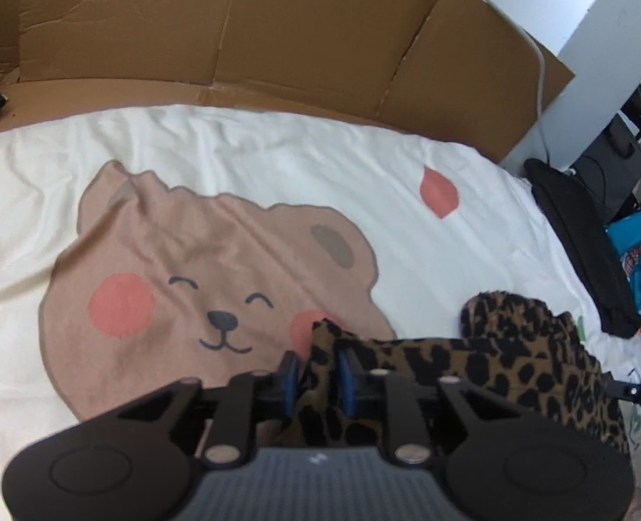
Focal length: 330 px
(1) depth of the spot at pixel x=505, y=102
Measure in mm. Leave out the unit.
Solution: 363
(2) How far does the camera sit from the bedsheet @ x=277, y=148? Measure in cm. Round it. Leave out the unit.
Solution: 26
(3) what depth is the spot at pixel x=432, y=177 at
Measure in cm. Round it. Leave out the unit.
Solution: 33
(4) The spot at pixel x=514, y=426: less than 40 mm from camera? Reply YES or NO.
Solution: NO
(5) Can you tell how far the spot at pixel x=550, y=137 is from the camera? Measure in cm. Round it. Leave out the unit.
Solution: 42
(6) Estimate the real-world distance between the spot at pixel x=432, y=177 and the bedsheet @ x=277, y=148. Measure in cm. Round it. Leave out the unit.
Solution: 17
